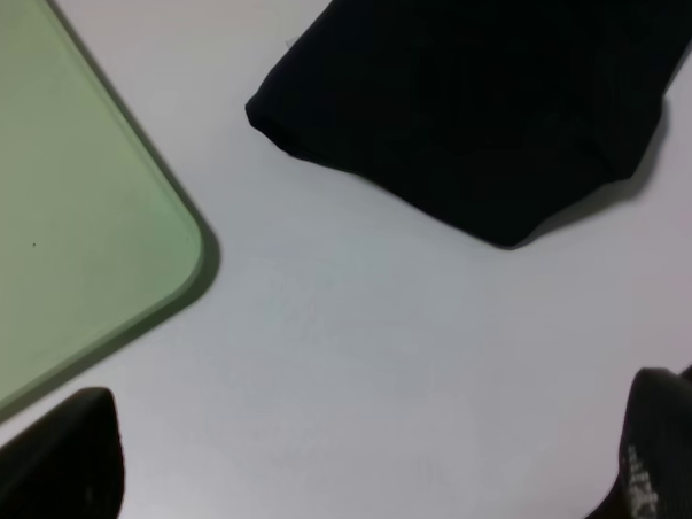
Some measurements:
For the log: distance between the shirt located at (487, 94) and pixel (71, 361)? 269 mm
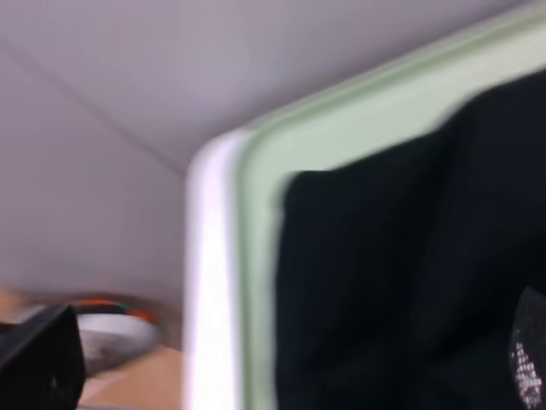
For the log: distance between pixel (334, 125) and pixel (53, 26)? 182 mm
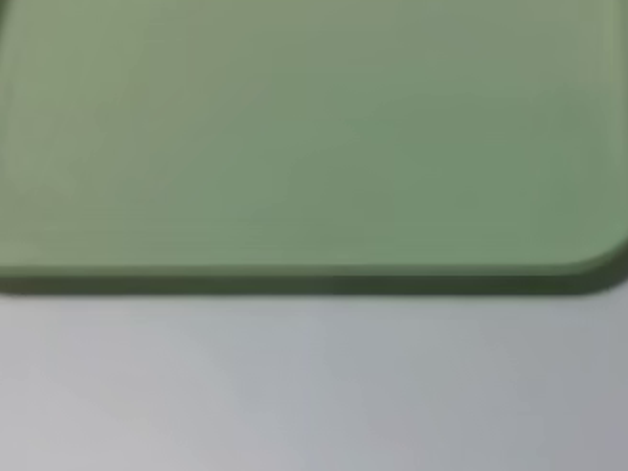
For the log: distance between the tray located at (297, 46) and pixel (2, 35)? 123 mm
